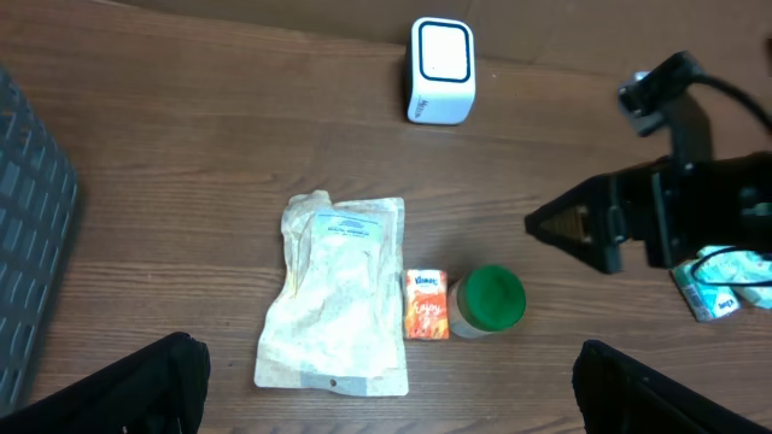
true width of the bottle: 3.2 in
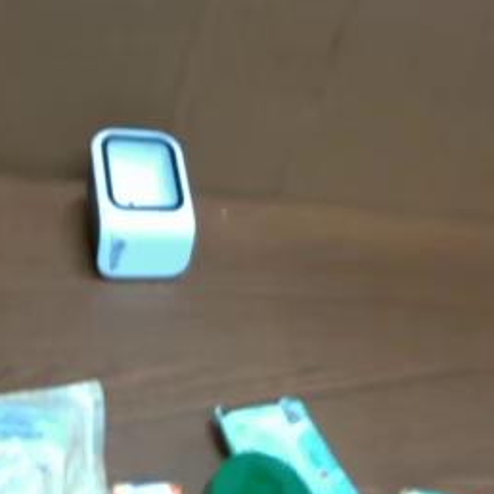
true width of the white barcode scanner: 3.6 in
